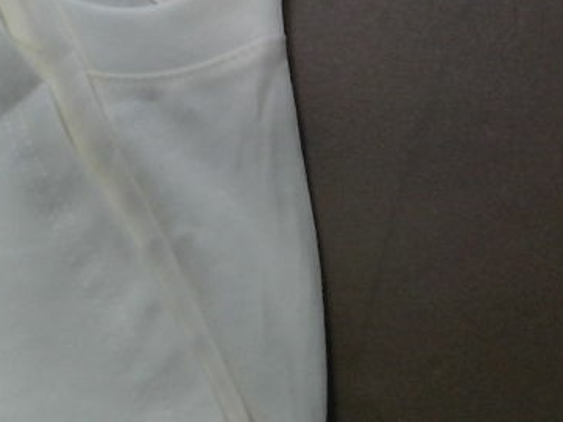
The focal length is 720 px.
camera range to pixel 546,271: 174 millimetres.
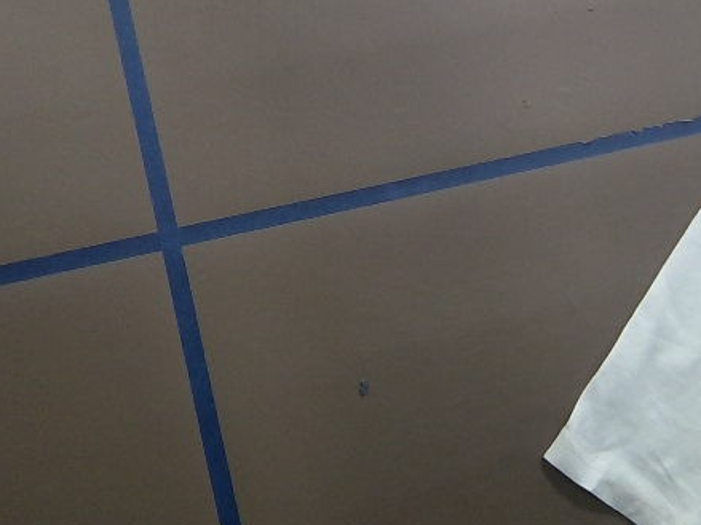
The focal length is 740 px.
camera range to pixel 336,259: 396 millimetres.
